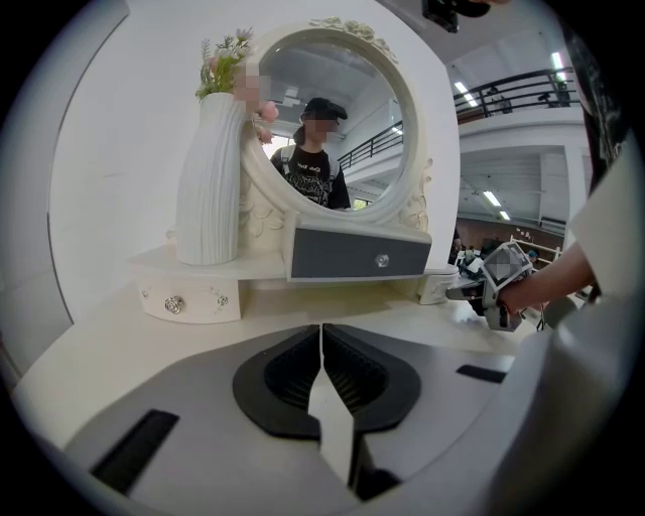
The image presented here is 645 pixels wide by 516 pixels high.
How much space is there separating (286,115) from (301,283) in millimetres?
3295

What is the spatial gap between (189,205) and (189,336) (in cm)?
17.3

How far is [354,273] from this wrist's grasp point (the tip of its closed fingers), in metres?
0.096

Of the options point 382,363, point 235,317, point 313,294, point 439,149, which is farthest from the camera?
point 439,149

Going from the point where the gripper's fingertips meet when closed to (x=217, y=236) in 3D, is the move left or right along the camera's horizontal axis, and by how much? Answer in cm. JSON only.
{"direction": "left", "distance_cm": 14.2}

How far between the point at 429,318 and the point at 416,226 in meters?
0.264

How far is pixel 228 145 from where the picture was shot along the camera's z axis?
15.5 centimetres

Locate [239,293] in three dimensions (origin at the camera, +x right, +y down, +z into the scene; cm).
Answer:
(-12.0, 5.6, 20.3)

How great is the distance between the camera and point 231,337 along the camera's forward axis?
175 mm

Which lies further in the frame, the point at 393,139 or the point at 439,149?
the point at 393,139

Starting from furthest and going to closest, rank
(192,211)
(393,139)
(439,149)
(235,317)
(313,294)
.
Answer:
1. (393,139)
2. (439,149)
3. (313,294)
4. (235,317)
5. (192,211)

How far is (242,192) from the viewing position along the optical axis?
253 mm

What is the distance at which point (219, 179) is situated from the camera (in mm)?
159

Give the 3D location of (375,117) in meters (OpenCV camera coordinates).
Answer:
(1.075, -2.749, 2.307)

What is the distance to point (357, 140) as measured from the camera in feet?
9.358

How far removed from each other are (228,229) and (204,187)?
0.062m

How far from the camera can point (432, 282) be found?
12.81 inches

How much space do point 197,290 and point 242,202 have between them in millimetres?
174

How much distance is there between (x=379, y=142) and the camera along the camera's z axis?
2.436 metres

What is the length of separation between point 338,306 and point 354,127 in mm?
4039

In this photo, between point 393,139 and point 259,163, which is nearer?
point 259,163

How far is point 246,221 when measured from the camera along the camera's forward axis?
0.271 m

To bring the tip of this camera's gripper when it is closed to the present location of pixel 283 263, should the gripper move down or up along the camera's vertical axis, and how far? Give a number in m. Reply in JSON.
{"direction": "up", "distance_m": 0.041}

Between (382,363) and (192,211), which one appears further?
(192,211)

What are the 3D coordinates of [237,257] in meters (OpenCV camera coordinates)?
(-0.132, 0.003, 0.221)

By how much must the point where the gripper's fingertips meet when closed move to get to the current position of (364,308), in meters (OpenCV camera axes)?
(0.080, 0.056, 0.185)

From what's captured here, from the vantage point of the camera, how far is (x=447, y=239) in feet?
1.742
